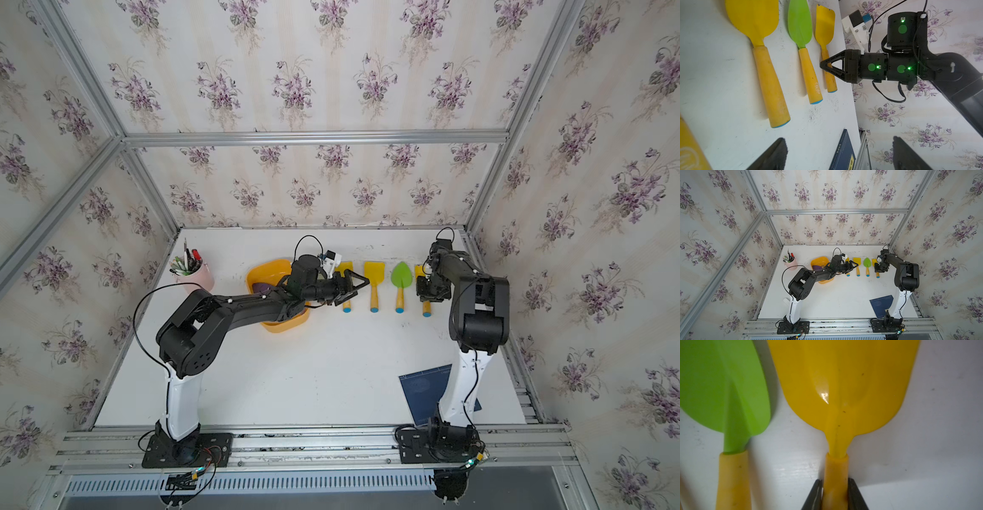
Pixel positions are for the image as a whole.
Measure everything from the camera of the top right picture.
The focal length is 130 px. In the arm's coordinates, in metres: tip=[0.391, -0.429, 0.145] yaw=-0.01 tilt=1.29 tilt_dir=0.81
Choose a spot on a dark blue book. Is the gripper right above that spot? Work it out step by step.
Dark blue book: at (842, 160)
Going straight down, the gripper lands at: (733, 134)
Offset right in the picture ≈ 0.288 m
Offset up in the picture ≈ -0.098 m
Picture right, in the arm's axes = (cos(yaw), sin(yaw)) = (cos(-0.01), sin(-0.01)) = (1.000, -0.010)
Picture up, in the arm's axes = (-sin(yaw), cos(yaw)) = (0.010, 1.000)
Move = offset right × picture right + offset up × picture up = 0.288 × (1.000, -0.010) + (-0.098) × (0.010, 1.000) = (0.287, -0.101) m
New position = tip + move = (0.391, -0.429) + (0.287, -0.101) = (0.678, -0.530) m
Distance to move = √(0.287² + (-0.101)²) = 0.304 m
Lined up (within 0.02 m)? 0.304 ≥ 0.02, so no
